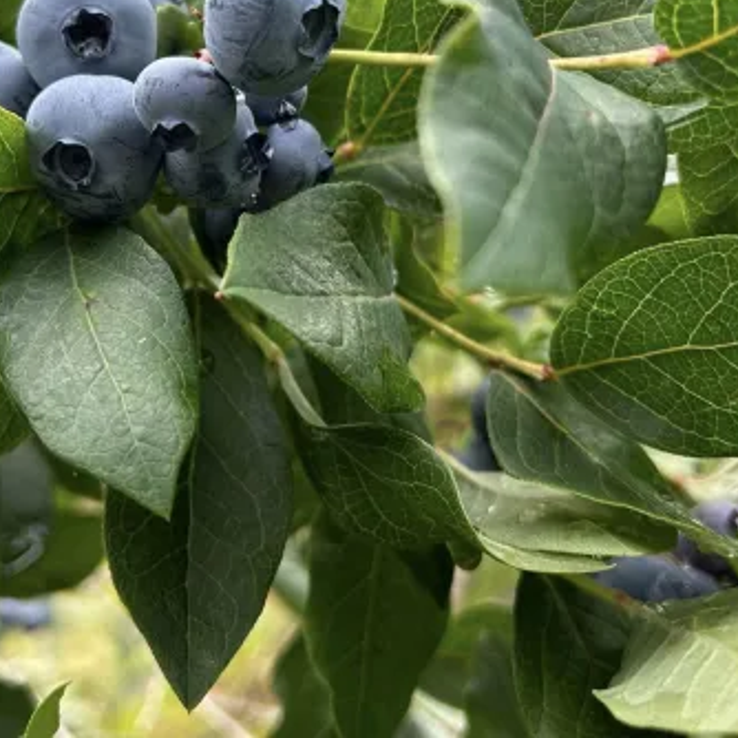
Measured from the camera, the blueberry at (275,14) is 208 millimeters away.
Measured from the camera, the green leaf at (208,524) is 238 millimeters away.
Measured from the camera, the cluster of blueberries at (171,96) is 211 millimeters away.
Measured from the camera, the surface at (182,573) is 235 millimeters away.
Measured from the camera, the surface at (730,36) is 197 millimeters away.
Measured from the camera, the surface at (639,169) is 190 millimeters away.
